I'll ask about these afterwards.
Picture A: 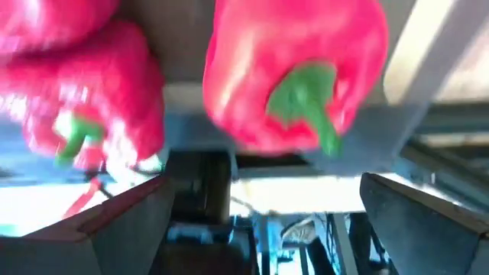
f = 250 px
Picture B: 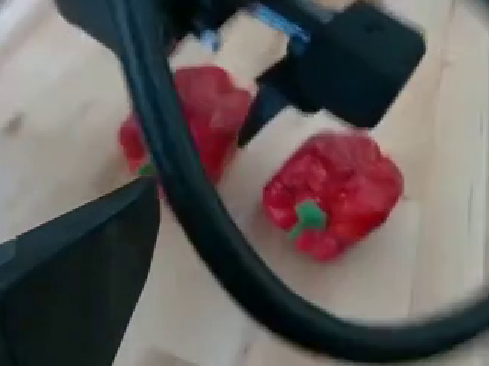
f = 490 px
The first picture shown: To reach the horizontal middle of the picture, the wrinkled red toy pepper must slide right.
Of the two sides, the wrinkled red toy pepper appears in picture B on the right.
